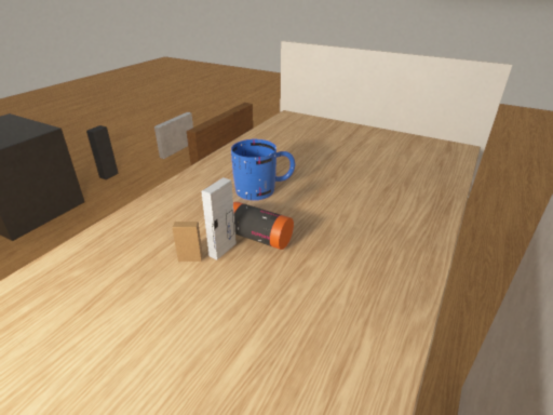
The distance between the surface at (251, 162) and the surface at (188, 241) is 19.8 cm.
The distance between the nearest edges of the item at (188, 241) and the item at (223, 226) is 1.1 cm.
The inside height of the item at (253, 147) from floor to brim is 9.0 cm.
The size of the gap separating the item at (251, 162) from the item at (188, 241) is 17.1 cm.
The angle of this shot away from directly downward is 57 degrees.
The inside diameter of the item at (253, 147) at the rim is 8.3 cm.
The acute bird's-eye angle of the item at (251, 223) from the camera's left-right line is 28 degrees.
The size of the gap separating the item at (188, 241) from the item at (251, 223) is 5.4 cm.
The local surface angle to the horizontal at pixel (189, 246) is 90 degrees.
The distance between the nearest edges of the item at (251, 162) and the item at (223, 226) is 12.6 cm.
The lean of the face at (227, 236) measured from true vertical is 0 degrees.
